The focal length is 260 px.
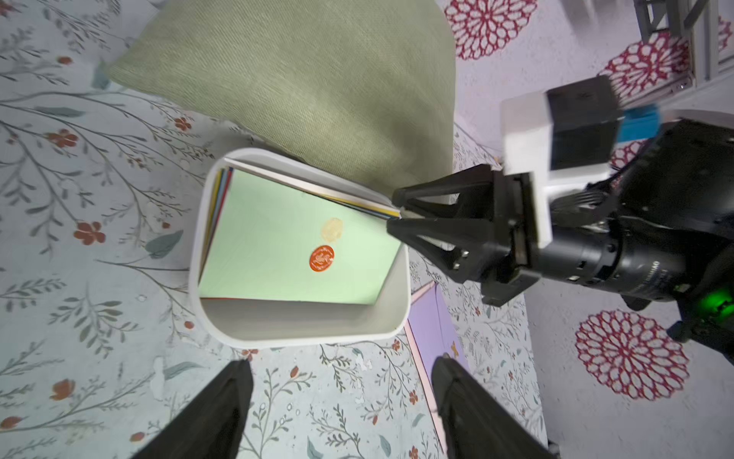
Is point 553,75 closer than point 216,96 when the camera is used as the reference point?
No

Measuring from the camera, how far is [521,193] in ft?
0.62

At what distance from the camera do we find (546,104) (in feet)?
0.45

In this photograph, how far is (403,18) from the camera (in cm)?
29.0

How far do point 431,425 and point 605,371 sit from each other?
54.6 cm

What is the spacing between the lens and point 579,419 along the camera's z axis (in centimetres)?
63.3

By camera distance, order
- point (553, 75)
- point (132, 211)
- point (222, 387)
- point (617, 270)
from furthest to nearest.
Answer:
1. point (553, 75)
2. point (132, 211)
3. point (617, 270)
4. point (222, 387)

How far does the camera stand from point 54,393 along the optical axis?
17.4 centimetres

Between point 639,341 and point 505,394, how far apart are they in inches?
13.76

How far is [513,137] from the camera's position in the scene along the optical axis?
0.470 feet

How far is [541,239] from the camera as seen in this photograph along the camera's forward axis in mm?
171

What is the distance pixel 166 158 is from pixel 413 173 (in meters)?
0.26

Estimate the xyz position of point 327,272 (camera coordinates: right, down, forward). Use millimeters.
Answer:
(-23, 44, 270)

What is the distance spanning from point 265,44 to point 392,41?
0.14 meters

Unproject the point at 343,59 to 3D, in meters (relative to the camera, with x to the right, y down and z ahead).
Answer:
(-0.006, -0.146, 0.238)

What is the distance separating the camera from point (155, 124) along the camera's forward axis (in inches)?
9.78
